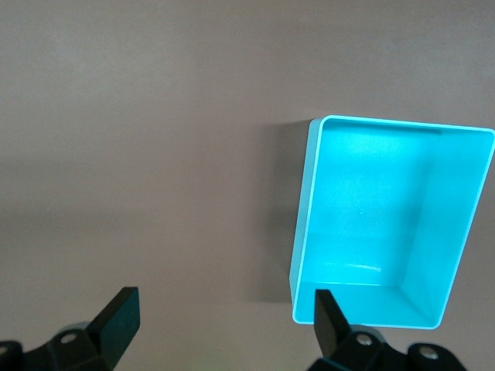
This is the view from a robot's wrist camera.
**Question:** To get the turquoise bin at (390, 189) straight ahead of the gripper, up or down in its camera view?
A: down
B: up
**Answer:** B

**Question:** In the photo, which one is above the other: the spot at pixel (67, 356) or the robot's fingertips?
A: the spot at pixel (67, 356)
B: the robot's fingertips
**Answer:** B

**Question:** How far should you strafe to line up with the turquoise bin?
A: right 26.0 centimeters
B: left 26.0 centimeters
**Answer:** A

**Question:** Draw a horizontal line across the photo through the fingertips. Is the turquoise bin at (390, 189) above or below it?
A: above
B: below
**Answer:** A

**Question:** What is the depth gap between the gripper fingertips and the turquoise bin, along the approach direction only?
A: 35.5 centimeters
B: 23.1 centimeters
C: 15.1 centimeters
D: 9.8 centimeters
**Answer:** A

